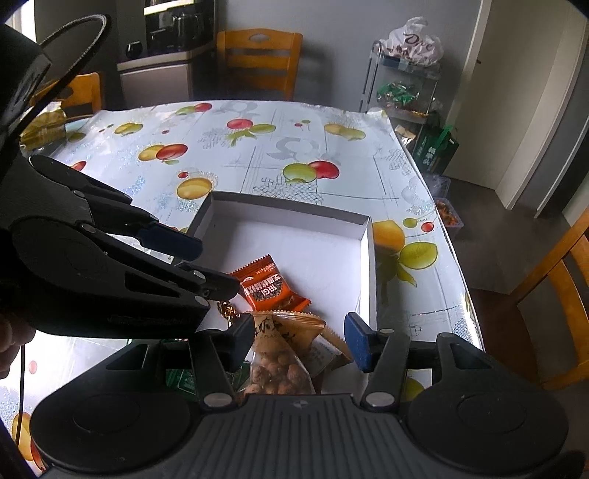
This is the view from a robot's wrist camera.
point 244,90 vs point 380,41 farther - Point 244,90.
measured distance point 443,121 to point 396,76 - 43.5 centimetres.
measured distance point 225,65 to point 380,41 - 77.8 centimetres.
viewer distance to point 115,218 - 13.7 centimetres.
